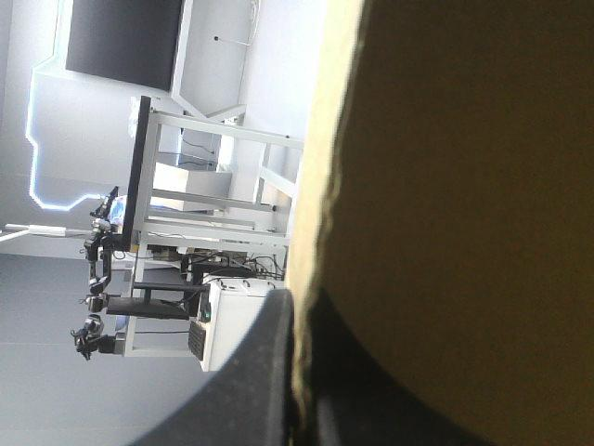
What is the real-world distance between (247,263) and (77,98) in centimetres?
250.7

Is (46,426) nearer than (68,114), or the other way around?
(46,426)

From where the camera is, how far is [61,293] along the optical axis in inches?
155.41

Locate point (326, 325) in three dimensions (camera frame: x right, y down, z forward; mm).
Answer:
(7, 26, 94)

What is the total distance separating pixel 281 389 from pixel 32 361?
3.641 metres

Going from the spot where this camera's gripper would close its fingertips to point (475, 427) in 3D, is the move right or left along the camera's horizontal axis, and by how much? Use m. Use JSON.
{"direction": "right", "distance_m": 0.045}

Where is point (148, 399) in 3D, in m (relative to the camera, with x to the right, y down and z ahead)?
(-0.932, 1.281, 2.978)

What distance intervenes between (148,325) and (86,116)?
2.249m

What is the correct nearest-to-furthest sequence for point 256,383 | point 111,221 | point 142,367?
point 256,383, point 111,221, point 142,367

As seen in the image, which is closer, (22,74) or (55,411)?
(55,411)

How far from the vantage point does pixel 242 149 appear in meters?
3.862

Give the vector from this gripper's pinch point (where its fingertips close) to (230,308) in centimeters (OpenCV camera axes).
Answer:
(-29.2, 47.1, 201.6)

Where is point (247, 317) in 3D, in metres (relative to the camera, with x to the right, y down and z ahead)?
(-0.217, 0.557, 2.178)

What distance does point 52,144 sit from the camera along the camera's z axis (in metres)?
4.132

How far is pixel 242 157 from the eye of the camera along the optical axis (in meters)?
3.829

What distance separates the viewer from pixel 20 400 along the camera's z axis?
2.767 m

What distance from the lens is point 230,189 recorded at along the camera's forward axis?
3.970 metres

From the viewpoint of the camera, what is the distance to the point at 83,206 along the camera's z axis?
428.5cm

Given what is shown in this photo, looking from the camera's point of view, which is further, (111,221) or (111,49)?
(111,49)

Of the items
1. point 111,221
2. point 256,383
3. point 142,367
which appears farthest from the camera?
point 142,367

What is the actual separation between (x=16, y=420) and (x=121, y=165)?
2289 millimetres

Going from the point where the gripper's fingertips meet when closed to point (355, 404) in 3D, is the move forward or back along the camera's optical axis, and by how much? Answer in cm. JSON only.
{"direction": "back", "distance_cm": 5.2}

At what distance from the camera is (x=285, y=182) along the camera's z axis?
2.769 m

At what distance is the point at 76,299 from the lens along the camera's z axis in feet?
12.765

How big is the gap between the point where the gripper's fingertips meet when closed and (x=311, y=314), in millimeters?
22

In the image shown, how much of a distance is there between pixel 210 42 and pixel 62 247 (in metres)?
2.439

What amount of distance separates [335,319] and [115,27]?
4.480 metres
